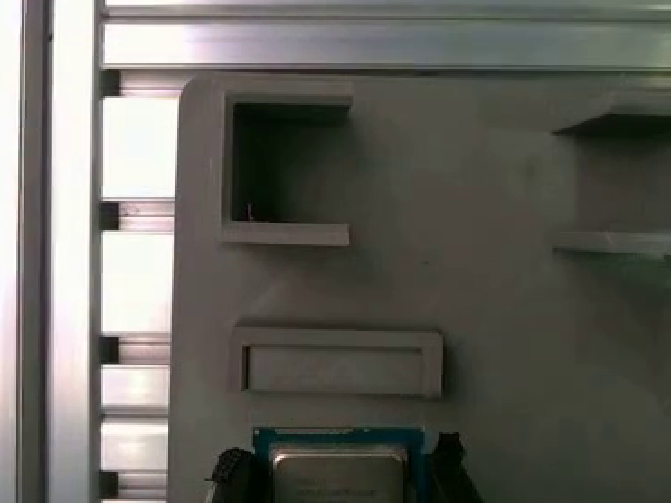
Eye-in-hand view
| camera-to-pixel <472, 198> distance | 20.9 cm |
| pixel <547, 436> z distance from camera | 21.4 cm |
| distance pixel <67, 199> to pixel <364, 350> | 9.8 cm |
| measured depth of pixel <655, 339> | 21.4 cm |
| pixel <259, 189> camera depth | 20.5 cm |
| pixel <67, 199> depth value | 21.0 cm |
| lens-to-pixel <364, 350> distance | 19.9 cm |
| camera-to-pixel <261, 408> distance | 20.9 cm |
